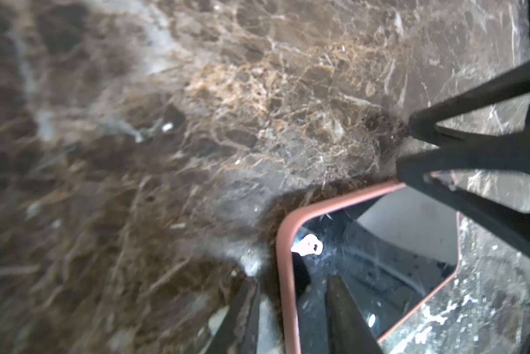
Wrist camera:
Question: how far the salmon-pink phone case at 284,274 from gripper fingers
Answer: 0.7 cm

